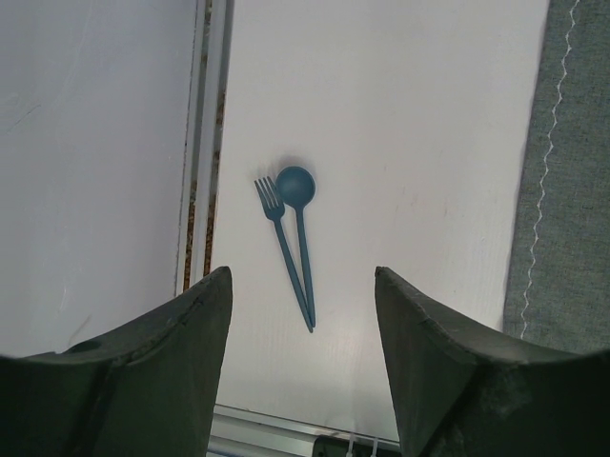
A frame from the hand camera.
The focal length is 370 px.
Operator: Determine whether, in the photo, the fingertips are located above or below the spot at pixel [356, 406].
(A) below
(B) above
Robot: (B)
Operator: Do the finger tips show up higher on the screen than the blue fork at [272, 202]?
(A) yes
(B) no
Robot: (B)
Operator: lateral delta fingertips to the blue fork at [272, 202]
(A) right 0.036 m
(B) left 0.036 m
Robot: (B)
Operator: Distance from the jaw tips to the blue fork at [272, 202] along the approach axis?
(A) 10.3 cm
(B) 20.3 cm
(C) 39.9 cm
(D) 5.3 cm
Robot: (B)
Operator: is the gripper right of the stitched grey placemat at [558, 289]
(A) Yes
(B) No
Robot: (B)
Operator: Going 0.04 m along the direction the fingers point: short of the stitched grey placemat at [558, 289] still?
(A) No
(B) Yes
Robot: (B)
